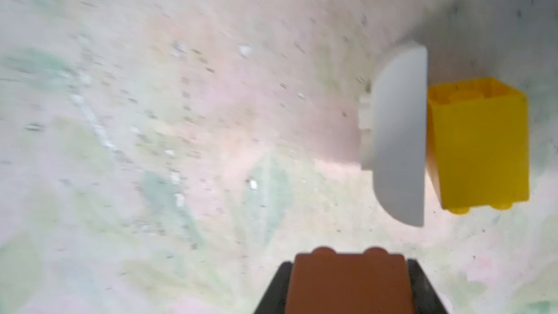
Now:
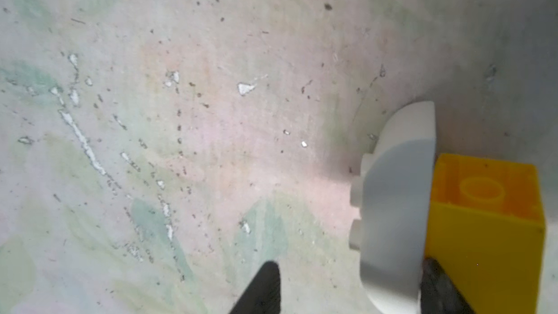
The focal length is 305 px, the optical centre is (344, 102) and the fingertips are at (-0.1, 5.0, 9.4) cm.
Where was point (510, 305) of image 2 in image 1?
[505, 175]
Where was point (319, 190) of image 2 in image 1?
[317, 138]
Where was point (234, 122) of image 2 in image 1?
[237, 83]
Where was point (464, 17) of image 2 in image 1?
out of view
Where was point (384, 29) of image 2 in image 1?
out of view
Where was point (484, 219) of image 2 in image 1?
[475, 105]
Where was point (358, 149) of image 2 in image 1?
[349, 94]
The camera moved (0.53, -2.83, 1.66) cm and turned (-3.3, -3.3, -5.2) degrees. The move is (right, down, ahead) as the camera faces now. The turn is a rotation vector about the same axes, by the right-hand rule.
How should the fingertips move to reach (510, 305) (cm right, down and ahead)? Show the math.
In image 1: (505, 175)
Lens distortion: small
Without the rotation = (505, 175) rotated by (3.3, 3.3, 5.2) degrees = (519, 174)
Parallax in y = 174 - 305 = -131 px
Pixels from centre = 174 - 102 = 72 px
Depth = (focal length · move down - pixels from centre · move ahead) / parallax = (305 · (-2.83) - 72 · 1.66) / (-131) = (-863.15 - 119.52) / (-131) = -982.67 / (-131) = 7.5 cm
Right of the camera ≈ 4.1 cm
Down from the camera ≈ 4.7 cm
From the fingertips = (right, down, depth) - fingertips = (4.1, 4.7, 7.5) - (-0.1, 5.0, 9.4) = (4.2, -0.3, -1.9) cm
Would closing now pinch that exact spot? maybe
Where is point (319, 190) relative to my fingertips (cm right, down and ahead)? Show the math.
In image 1: (317, 138)
Lens distortion: small
Without the rotation = (317, 138) rotated by (3.3, 3.3, 5.2) degrees = (332, 118)
Parallax in y = 118 - 190 = -72 px
Pixels from centre = 118 - 102 = 16 px
Depth = (focal length · move down - pixels from centre · move ahead) / parallax = (305 · (-2.83) - 16 · 1.66) / (-72) = (-863.15 - 26.56) / (-72) = -889.71 / (-72) = 12.4 cm
Right of the camera ≈ -1.0 cm
Down from the camera ≈ 3.4 cm
From the fingertips = (right, down, depth) - fingertips = (-1.0, 3.4, 12.4) - (-0.1, 5.0, 9.4) = (-0.9, -1.6, 3.0) cm
Would closing now pinch that exact spot? no
